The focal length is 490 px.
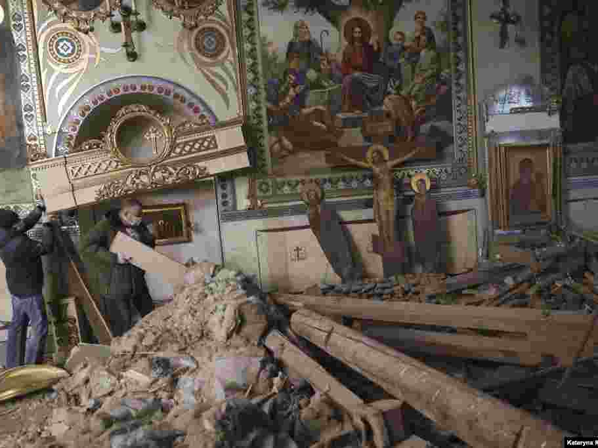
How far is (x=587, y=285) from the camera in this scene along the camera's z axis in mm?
6095

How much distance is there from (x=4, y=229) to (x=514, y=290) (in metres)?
6.21

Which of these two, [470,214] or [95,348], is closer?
[95,348]

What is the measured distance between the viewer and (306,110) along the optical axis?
7.31 meters

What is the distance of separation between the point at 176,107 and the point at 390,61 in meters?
3.23

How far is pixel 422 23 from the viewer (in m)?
7.37

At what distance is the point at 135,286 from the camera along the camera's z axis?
6.17 m

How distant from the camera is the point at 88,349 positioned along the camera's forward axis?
5.05m

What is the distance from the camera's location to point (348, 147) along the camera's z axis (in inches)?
286

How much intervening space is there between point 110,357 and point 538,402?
3.52m

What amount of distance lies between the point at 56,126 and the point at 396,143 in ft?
15.8

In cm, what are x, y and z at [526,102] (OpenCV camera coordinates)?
(342, -183, 745)

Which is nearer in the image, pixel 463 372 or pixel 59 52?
pixel 463 372

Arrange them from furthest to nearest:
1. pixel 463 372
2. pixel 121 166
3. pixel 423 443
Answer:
1. pixel 121 166
2. pixel 463 372
3. pixel 423 443

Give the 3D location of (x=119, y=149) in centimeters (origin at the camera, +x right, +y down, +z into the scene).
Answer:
(-237, -98, 656)

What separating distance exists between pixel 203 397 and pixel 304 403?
0.77 m

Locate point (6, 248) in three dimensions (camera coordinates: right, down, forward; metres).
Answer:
(-3.36, 0.29, 5.70)

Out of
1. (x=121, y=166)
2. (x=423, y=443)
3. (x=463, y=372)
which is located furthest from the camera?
(x=121, y=166)

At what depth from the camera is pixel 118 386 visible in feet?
13.3

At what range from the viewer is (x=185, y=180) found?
6.69 metres

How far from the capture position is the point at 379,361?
3308 millimetres

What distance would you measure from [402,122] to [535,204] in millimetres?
2373

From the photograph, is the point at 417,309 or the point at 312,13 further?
the point at 312,13
